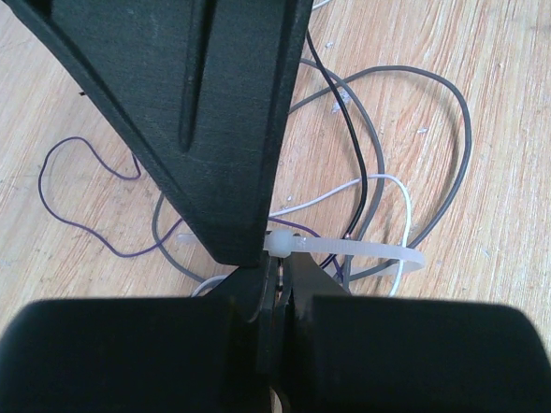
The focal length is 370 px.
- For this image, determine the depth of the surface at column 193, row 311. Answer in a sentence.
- The distance from the camera to the surface at column 193, row 311 is 1.3 inches.
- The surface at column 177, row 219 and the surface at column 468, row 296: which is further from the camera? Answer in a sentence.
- Seen from the camera, of the surface at column 177, row 219 and the surface at column 468, row 296 the further one is the surface at column 177, row 219.
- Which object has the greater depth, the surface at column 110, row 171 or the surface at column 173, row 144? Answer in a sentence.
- Of the surface at column 110, row 171 and the surface at column 173, row 144, the one with the larger depth is the surface at column 110, row 171.
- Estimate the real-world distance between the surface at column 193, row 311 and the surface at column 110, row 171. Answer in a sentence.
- The distance separating the surface at column 193, row 311 and the surface at column 110, row 171 is roughly 11.0 inches.
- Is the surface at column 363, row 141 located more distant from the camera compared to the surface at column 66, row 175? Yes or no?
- No
